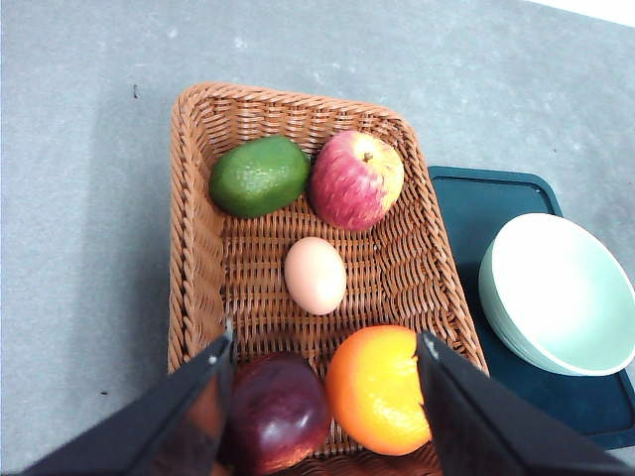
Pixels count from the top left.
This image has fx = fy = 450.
Q: Give the pixel coordinates of any tray.
A: 476,208
Q: Point to the dark purple-red fruit, then give the depth in centimeters.
A: 279,415, 24.0 cm
Q: Find a green fruit. Give the pixel, then the depth in centimeters.
A: 259,176, 31.8 cm
Q: Find an egg and give the pixel.
A: 315,277
